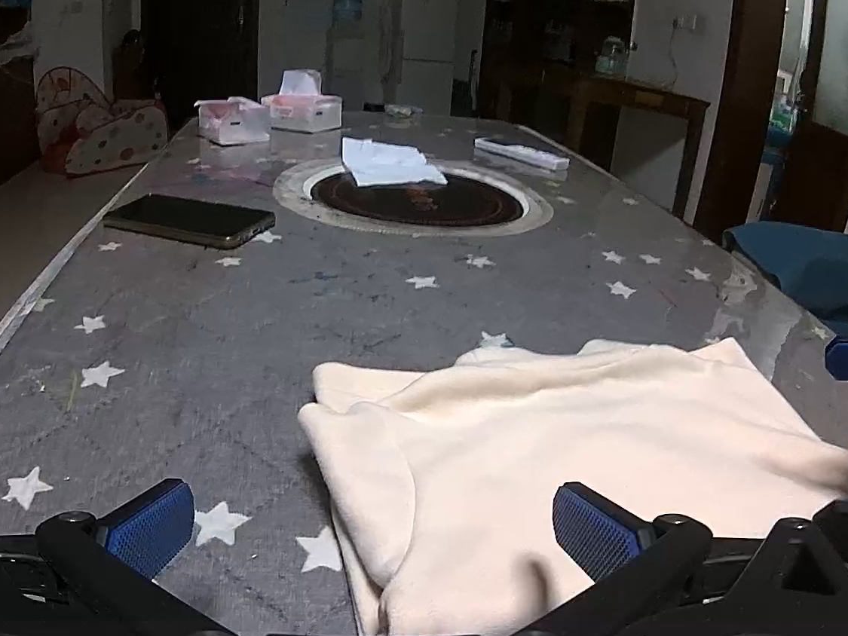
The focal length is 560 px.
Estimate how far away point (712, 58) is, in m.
2.037
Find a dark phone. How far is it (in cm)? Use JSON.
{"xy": [188, 221], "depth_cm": 48.1}
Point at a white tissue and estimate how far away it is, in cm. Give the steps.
Pixel: (390, 168)
Endpoints: (341, 162), (429, 162)
Size in the image = 429 - 341 = 88 px
Actual size ≈ 11.9 cm
Distance from the camera = focal length × actual size / size in the image = 560 × 11.9 / 88 = 75.7 cm
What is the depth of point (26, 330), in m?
0.329
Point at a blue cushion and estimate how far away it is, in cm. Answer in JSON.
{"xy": [816, 268], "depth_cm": 105.5}
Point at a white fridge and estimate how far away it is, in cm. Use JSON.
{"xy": [426, 38], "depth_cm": 415.1}
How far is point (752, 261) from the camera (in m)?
1.140
